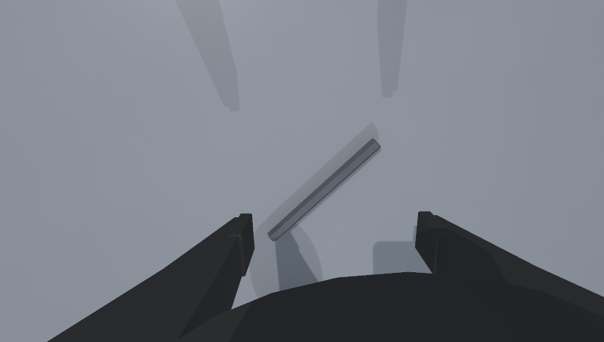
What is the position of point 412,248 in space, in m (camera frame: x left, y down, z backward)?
(-0.067, 0.047, -0.174)

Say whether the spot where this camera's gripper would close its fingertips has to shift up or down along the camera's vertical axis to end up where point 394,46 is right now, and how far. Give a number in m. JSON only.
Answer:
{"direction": "up", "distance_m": 0.090}

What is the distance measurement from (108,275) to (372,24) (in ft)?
0.682

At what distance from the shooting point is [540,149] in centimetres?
16.0

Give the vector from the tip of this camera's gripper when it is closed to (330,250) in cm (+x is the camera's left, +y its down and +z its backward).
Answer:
(-0.3, 2.1, -4.6)

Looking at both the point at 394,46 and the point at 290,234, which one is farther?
the point at 290,234

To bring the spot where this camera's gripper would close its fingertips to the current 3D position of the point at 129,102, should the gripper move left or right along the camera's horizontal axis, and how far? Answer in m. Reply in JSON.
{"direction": "left", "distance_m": 0.104}

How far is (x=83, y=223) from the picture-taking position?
166 millimetres

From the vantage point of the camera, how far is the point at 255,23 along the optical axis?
0.465ft

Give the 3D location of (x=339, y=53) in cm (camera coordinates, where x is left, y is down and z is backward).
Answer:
(-1.9, -6.0, -14.6)

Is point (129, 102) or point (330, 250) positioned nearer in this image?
point (129, 102)

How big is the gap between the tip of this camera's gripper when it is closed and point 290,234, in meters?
0.049

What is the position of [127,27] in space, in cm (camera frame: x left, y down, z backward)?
(8.6, -7.1, -14.1)

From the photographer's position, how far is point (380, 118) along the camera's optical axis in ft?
0.506

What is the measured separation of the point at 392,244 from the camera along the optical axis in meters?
0.173

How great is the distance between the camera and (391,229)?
17.0 cm

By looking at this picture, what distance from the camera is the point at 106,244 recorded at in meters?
0.170

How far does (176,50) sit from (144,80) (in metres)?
0.023

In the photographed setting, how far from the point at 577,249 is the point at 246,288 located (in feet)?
0.671

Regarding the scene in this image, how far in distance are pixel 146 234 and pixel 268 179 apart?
0.080 m

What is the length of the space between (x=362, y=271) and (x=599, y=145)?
15.1cm

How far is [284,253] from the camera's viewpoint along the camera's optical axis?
0.568 ft

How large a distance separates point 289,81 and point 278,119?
0.020 m

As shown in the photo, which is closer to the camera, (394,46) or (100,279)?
(394,46)

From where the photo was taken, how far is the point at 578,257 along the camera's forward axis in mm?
177
